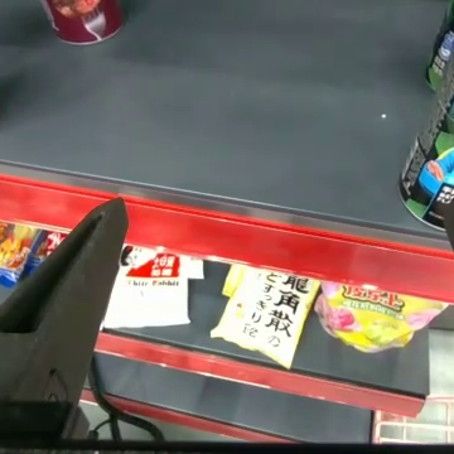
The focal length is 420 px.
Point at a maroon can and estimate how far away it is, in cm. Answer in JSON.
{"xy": [86, 19], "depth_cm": 37.1}
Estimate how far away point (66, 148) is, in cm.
31.4
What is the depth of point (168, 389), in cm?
101.4
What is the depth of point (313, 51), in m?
0.375
